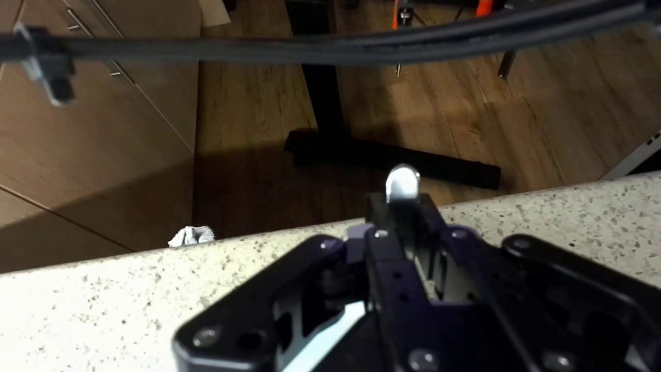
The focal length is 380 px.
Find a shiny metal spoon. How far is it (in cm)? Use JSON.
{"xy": [402, 182], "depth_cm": 15.7}
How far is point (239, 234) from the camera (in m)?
1.167
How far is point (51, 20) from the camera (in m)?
0.666
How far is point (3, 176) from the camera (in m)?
0.523
